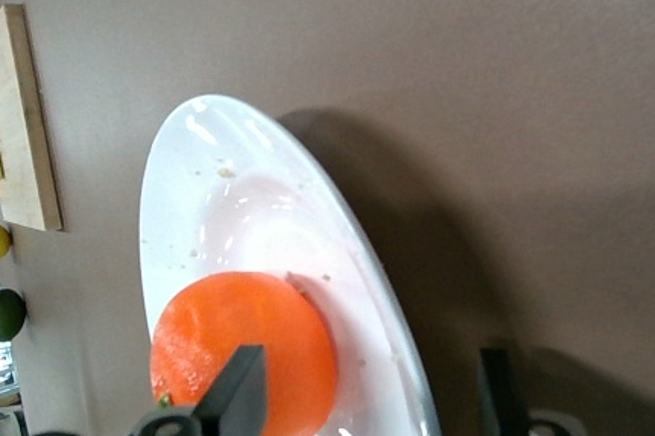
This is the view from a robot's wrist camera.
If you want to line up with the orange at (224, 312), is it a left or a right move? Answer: Left.
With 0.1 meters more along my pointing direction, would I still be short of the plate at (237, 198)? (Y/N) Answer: N.
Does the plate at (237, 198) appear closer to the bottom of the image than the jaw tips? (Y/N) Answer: N.
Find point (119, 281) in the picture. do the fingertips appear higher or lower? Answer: Lower.
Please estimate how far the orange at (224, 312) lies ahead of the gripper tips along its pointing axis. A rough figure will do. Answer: 0.04 meters.
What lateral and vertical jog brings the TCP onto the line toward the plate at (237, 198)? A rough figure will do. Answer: 0.06 meters left and 0.04 meters up.
